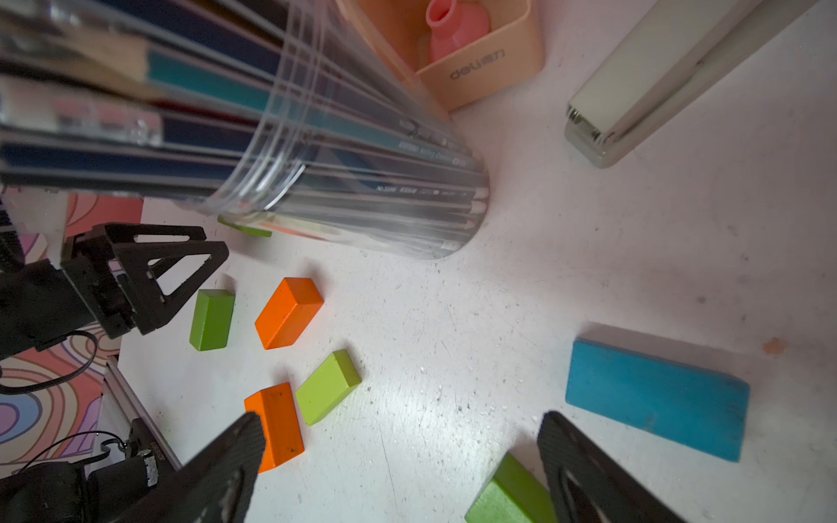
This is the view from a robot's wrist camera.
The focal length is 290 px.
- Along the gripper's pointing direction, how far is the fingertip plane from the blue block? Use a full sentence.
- Depth-wise, along the approach, the blue block lies in front of the fingers by 2.8 cm.
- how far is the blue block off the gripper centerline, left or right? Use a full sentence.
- For the fingers to line up with the blue block, the hand should shift 11.1 cm to the right.
